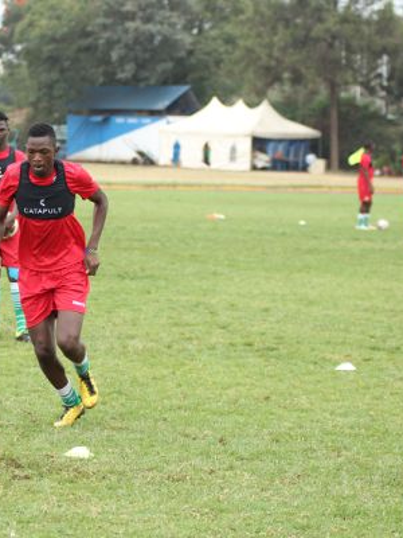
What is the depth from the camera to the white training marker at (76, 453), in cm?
835.2
